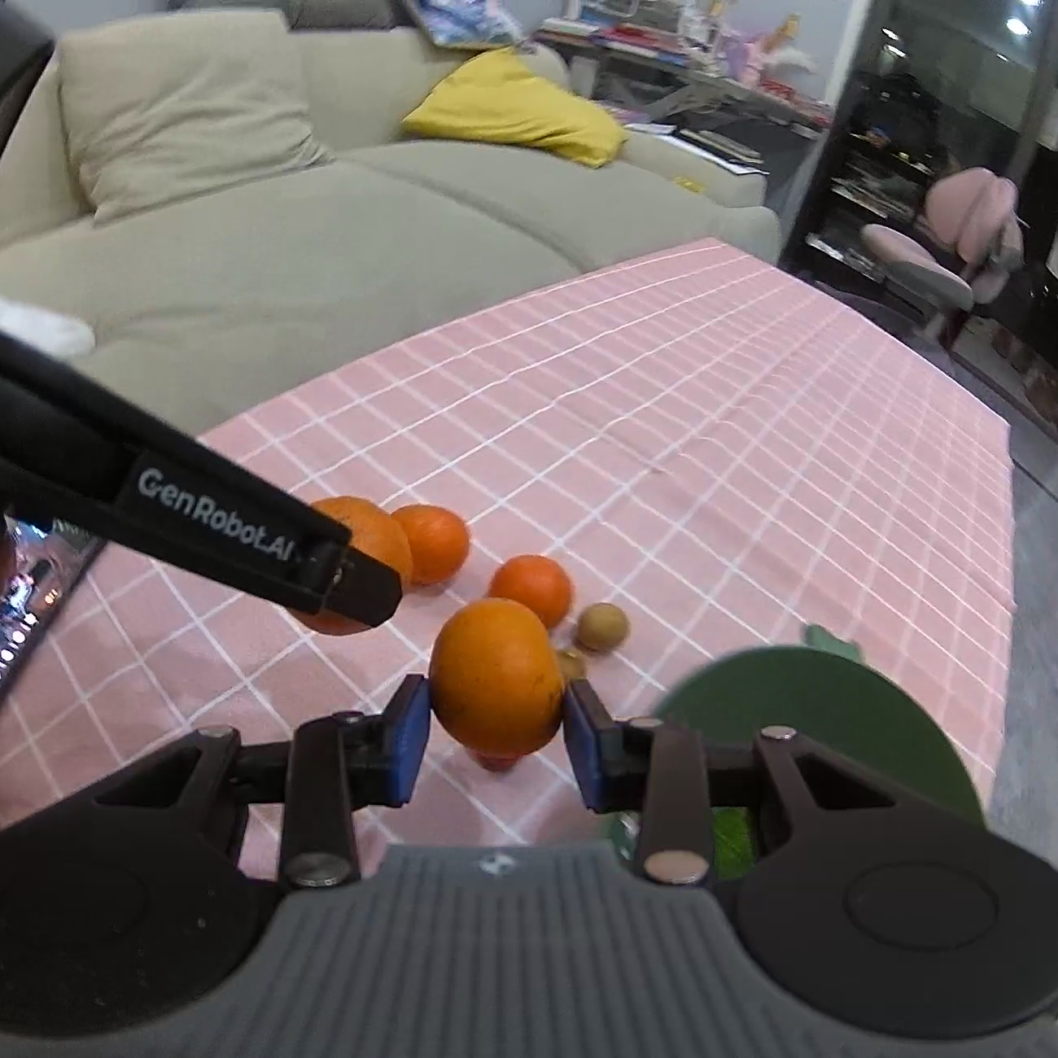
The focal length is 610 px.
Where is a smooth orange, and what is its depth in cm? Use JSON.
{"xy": [496, 681], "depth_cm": 12.5}
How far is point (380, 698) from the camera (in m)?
0.285
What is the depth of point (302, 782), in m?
0.074
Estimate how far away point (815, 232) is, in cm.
223.5
